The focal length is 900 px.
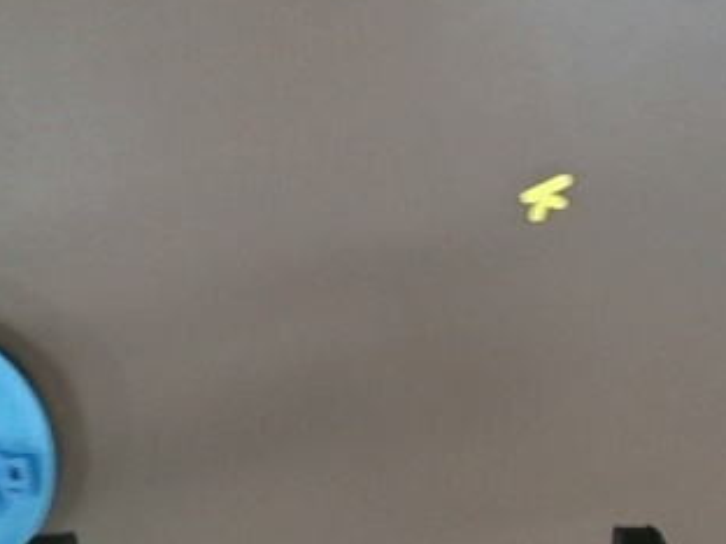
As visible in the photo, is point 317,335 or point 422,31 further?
point 317,335

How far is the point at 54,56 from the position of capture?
62.4 centimetres

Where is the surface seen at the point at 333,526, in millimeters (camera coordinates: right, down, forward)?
(-20, 182, 662)

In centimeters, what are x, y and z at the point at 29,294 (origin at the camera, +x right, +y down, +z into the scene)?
(-23.9, 1.5, 66.1)

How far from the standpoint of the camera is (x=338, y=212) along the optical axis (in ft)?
2.02

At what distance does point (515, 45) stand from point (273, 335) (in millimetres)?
259

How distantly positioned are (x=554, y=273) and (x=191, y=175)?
10.13 inches

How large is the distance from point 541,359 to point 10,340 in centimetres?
38.1

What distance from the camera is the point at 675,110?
1.871 ft

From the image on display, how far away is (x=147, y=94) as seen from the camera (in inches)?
24.40

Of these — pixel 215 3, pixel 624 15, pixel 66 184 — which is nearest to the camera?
pixel 624 15

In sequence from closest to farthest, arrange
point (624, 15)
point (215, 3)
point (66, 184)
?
point (624, 15)
point (215, 3)
point (66, 184)

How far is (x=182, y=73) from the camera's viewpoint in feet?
2.01

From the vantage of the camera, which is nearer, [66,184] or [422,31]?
[422,31]

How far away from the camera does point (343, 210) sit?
2.020 ft

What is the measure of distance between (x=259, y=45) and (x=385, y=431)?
11.05 inches

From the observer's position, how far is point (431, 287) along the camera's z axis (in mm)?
617

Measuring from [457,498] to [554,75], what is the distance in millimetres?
302

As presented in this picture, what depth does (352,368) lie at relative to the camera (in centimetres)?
63.7

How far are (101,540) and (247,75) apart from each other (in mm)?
362

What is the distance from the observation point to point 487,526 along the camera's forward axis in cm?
64.5

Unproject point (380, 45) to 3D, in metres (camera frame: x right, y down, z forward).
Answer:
(0.012, -0.151, 0.590)

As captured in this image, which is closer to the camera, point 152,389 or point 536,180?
point 536,180
